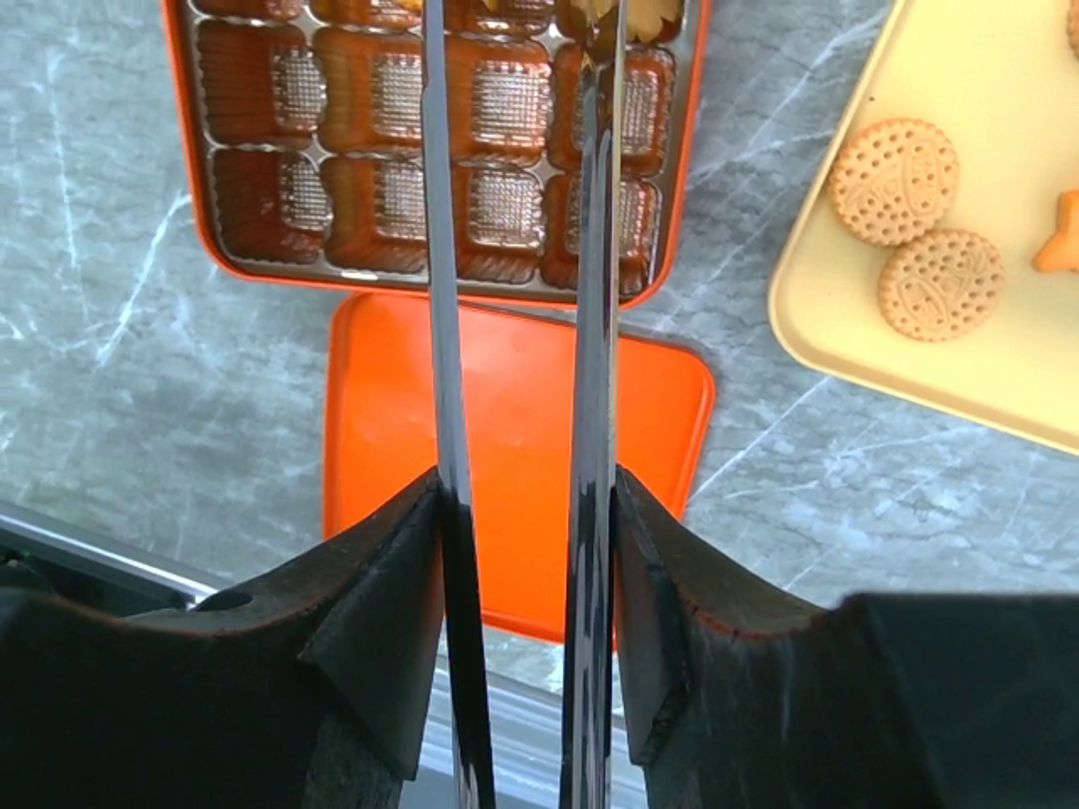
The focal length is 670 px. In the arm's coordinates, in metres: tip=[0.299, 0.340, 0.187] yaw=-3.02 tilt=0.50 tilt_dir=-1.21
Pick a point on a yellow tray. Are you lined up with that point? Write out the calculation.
Yellow tray: pixel (987, 68)
Going straight down, the gripper lands at: (592, 302)
Gap right in the picture ≈ 0.149 m
Gap up in the picture ≈ 0.096 m
Picture right, in the arm's axes = (cos(yaw), sin(yaw)) = (cos(-3.02), sin(-3.02)) = (-0.993, -0.121)
Picture up, in the arm's axes = (-sin(yaw), cos(yaw)) = (0.121, -0.993)
Move = gap right × picture right + gap up × picture up = 0.149 × (-0.993, -0.121) + 0.096 × (0.121, -0.993) = (-0.136, -0.113) m
Target = tip + move = (0.299, 0.340) + (-0.136, -0.113) = (0.163, 0.227) m
Length of the move = √((-0.136)² + (-0.113)²) = 0.177 m
Lined up (within 0.02 m)? 0.177 ≥ 0.02, so no
